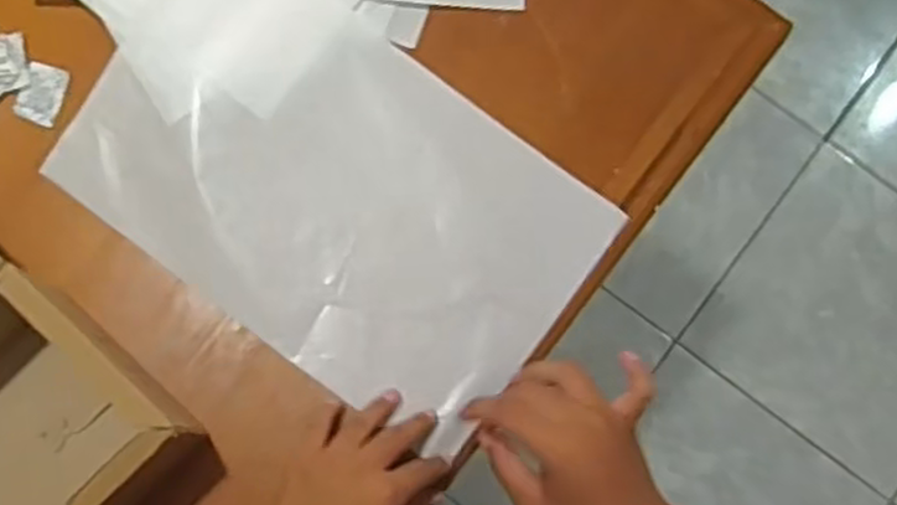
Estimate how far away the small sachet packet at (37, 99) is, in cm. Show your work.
Endpoints: (54, 66), (31, 123)
Real span ~ 4.3 cm
Span in pixels = sqrt((54 - 31)**2 + (123 - 66)**2) = 61 px
Focal length ~ 880 px
Depth = focal length * real span / span in pixels = 880 * 4.3 / 61 = 62.0 cm
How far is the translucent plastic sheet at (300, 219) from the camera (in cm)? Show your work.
Endpoints: (118, 48), (530, 353)
Real span ~ 34.5 cm
Span in pixels = sqrt((530 - 118)**2 + (353 - 48)**2) = 513 px
Depth = focal length * real span / span in pixels = 880 * 34.5 / 513 = 59.2 cm
